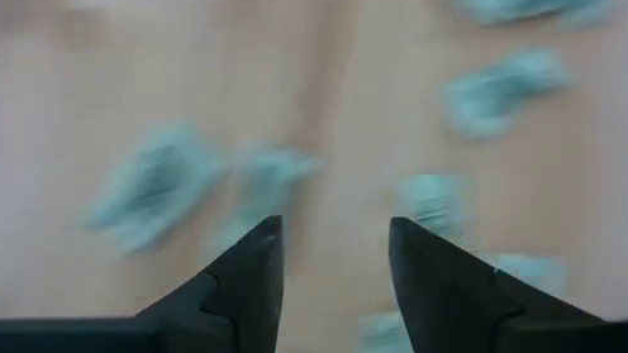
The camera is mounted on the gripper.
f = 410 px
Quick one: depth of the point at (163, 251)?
The point at (163, 251) lies at roughly 7.2 inches from the camera.
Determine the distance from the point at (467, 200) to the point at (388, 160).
The actual distance between the point at (467, 200) and the point at (388, 160) is close to 1.7 inches.
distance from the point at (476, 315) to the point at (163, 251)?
The 3D distance between the point at (476, 315) and the point at (163, 251) comes to 5.9 inches.
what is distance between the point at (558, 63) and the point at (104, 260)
The Euclidean distance from the point at (558, 63) to the point at (104, 260) measures 9.7 inches.
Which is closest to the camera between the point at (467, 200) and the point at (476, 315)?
Of the point at (467, 200) and the point at (476, 315), the one in front from the camera's view is the point at (476, 315).
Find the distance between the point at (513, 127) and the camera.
From the viewpoint of this photo, the point at (513, 127) is 8.3 inches away.
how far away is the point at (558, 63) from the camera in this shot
The distance from the camera to the point at (558, 63) is 8.6 inches.
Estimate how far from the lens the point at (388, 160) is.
The point at (388, 160) has a depth from the camera of 7.9 inches.
